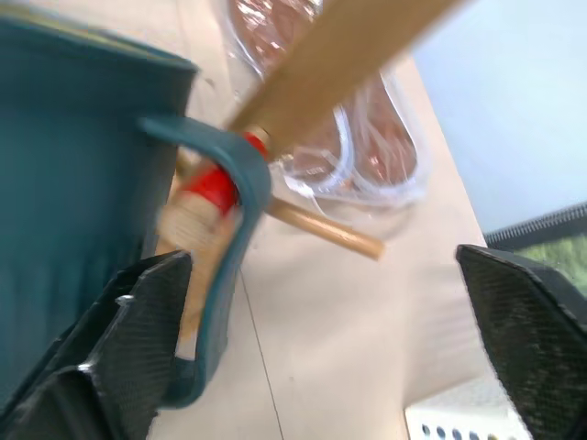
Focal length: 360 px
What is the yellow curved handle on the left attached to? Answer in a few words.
The handle is dark teal, not yellow.
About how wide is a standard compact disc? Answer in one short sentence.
A standard compact disc is 12 cm in diameter.
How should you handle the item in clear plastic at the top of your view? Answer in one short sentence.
Grip it gently so the thin plastic doesn't tear.
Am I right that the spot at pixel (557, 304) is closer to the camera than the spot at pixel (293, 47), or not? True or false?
true
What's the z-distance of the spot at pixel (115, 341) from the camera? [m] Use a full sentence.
The spot at pixel (115, 341) sits 0.061 metres from the camera.
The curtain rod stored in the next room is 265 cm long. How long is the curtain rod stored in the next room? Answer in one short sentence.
The curtain rod is 265 cm long.
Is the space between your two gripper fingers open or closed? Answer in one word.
Open
